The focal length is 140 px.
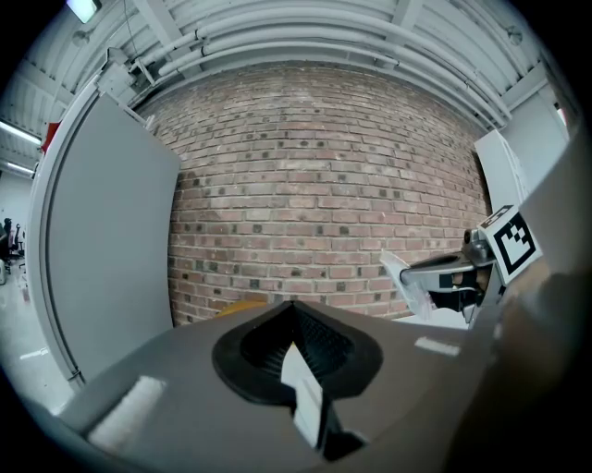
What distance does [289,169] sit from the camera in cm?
59.5

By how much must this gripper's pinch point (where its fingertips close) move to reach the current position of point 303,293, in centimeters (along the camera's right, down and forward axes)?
(3.4, 19.2, 44.3)

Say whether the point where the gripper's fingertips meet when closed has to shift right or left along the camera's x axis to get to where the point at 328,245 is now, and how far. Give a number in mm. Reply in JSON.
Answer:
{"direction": "right", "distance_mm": 136}

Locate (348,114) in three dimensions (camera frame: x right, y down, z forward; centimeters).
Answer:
(31.1, -68.9, 61.9)

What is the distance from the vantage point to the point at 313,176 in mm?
589

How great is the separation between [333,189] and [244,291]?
587 mm

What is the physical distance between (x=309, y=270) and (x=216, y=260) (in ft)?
1.341

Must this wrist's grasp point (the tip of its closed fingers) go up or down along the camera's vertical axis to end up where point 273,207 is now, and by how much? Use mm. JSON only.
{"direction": "up", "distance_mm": 169}

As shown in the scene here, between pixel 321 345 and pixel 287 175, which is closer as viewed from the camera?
pixel 321 345

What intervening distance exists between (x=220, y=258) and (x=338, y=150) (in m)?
0.745

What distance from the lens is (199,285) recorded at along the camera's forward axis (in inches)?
22.35

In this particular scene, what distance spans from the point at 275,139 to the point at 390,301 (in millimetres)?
962

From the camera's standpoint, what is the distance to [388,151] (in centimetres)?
59.3

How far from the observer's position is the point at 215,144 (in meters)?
0.624

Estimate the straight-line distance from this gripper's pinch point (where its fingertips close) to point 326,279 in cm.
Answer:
48.1

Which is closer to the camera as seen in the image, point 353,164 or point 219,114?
point 353,164

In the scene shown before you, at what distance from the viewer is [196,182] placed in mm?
609

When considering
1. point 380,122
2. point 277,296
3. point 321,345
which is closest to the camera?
point 321,345

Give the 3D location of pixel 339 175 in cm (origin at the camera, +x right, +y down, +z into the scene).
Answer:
(20.4, -27.0, 58.7)

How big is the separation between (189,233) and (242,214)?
0.298 metres

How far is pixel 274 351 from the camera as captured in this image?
2.95 inches

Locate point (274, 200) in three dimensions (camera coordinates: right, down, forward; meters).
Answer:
(-0.084, -0.149, 0.585)

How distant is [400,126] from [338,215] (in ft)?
2.497

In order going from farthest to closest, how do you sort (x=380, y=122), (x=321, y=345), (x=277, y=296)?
(x=380, y=122) > (x=277, y=296) > (x=321, y=345)

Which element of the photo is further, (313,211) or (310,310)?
(313,211)

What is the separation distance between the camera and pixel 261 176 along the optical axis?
0.596 meters

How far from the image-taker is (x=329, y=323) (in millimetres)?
66
